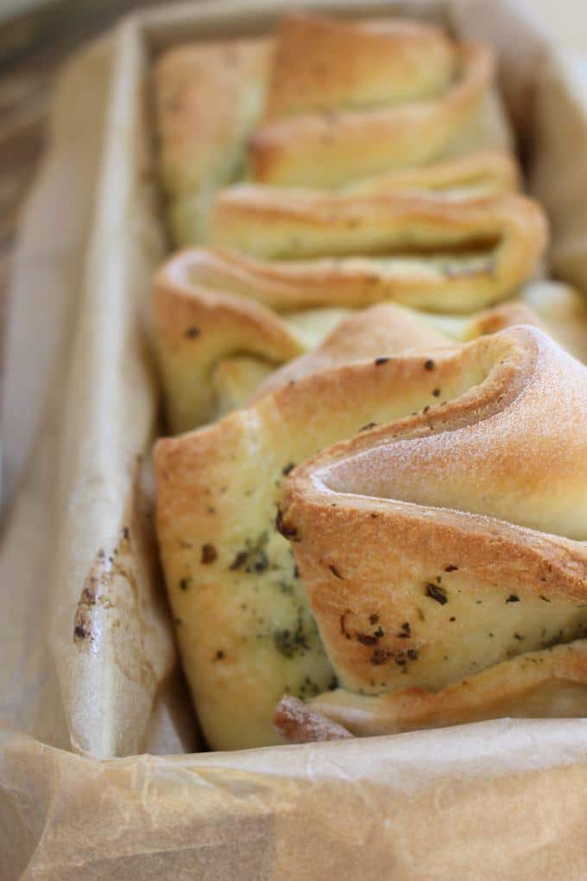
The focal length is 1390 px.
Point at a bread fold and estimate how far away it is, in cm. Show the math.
Position in the image: (362, 102)
Edge pixels: (252, 136), (493, 63)
Size in the image = sqrt((493 - 252)^2 + (136 - 63)^2) = 252 px
Real size ≈ 8.0 cm
Distance = focal length * real size / size in the image = 1390 * 8.0 / 252 = 44.1 cm
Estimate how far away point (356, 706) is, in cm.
29.8
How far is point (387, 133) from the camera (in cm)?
42.6
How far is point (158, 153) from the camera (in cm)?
48.1
